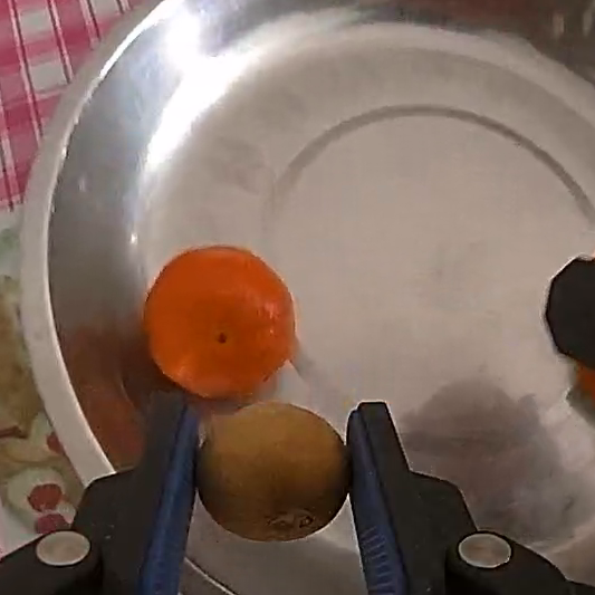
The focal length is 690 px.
<question>Quick one: is the orange at (x=218, y=317) under 50 mm wide? (Y/N)</question>
<answer>Y.</answer>
<question>If I drew a straight line from the small brown kiwi at (x=274, y=473) to the orange at (x=218, y=317), how long would it be (mm)? Roughly is fine.</question>
<answer>55 mm.</answer>
